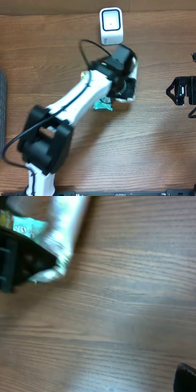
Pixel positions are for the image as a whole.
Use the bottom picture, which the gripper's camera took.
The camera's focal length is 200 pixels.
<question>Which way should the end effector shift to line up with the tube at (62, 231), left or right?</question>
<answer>left</answer>
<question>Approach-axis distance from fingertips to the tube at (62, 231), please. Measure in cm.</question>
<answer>Roughly 26.8 centimetres.</answer>
